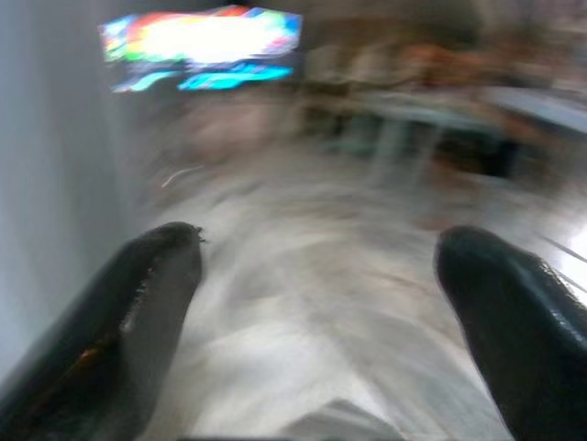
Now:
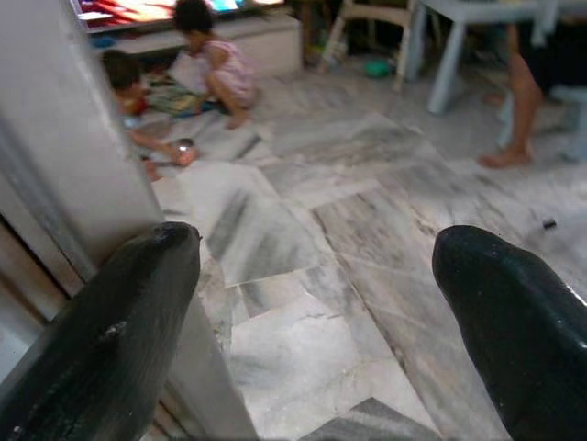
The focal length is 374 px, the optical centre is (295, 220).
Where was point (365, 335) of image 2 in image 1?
[328, 351]
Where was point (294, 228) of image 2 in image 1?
[264, 264]
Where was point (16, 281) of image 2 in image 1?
moved
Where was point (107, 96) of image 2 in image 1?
moved
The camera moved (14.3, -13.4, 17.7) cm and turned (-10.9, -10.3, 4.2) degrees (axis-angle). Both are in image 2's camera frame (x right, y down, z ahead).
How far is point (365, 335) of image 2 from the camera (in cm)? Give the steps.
Same point in image 1: (328, 351)
Lens distortion: small
Without the rotation = (328, 351) rotated by (10.9, 10.3, -4.2) degrees = (402, 273)
Parallax in y = 273 - 335 = -62 px
Pixels from centre = 273 - 220 = 53 px
Depth = (focal length * move down - pixels from centre * move ahead) / parallax = (374 * (-13.4) - 53 * 17.7) / (-62) = (-5011.6 - 938.1) / (-62) = -5949.7 / (-62) = 96.0 cm
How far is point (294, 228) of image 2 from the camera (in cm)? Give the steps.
Same point in image 1: (264, 264)
Lens distortion: small
Without the rotation = (264, 264) rotated by (10.9, 10.3, -4.2) degrees = (332, 192)
Parallax in x = 332 - 294 = 38 px
Pixels from centre = 332 - 295 = 37 px
Depth = (focal length * move right - pixels from centre * move ahead) / parallax = (374 * 14.3 - 37 * 17.7) / 38 = (5348.2 - 654.9) / 38 = 4693.3 / 38 = 123.5 cm
